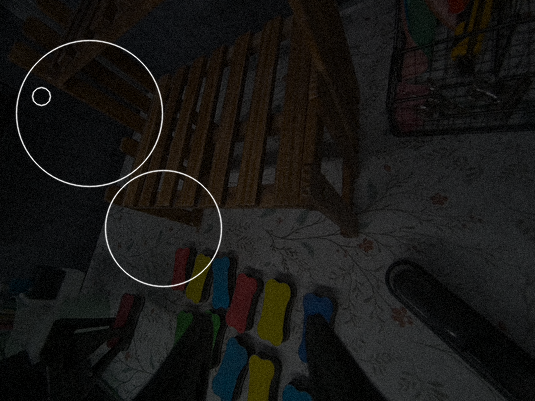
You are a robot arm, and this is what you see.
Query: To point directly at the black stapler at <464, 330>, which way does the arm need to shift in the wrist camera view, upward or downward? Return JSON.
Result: {"result": "down"}
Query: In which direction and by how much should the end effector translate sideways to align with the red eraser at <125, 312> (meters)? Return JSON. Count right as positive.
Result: {"right_m": -0.203}
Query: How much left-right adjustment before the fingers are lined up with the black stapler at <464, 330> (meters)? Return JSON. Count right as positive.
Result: {"right_m": 0.157}
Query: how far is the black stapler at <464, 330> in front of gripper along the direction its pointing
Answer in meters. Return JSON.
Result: {"result_m": 0.051}
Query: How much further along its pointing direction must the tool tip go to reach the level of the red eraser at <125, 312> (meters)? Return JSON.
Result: {"result_m": 0.164}
